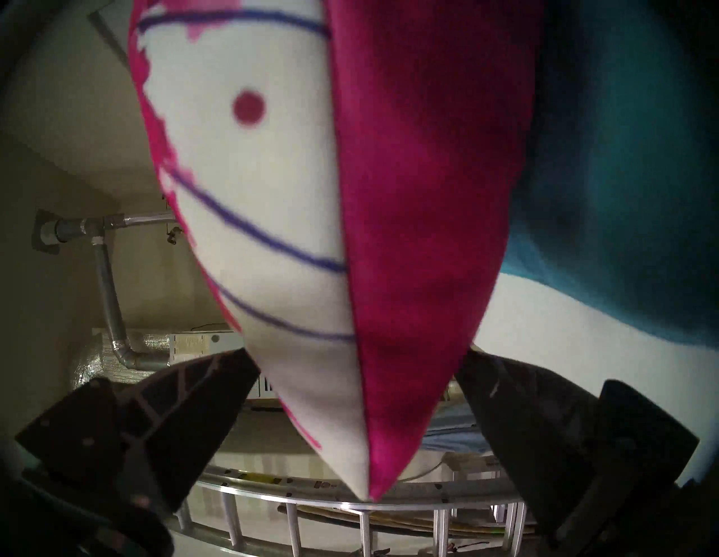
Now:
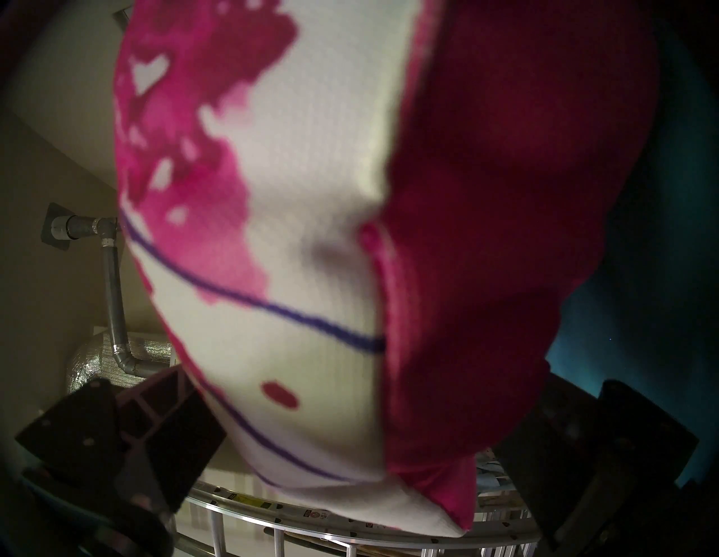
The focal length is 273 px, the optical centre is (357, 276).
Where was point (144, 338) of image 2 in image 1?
[142, 332]
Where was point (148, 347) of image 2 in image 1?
[148, 340]
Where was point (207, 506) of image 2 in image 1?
[219, 488]
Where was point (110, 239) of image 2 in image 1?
[99, 237]
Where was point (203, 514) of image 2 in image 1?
[215, 498]
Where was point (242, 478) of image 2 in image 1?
[251, 458]
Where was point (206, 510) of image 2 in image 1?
[219, 494]
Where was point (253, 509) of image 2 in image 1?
[265, 486]
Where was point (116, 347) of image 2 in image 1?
[115, 343]
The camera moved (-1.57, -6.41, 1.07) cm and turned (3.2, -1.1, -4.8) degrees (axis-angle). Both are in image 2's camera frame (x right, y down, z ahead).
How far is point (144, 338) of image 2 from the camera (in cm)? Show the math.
Same point in image 1: (142, 332)
Lens distortion: too large to triangulate
Depth by eye ≈ 157.4 cm
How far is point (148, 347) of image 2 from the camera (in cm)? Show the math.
Same point in image 1: (148, 340)
Lens distortion: too large to triangulate
Depth by eye ≈ 151.2 cm
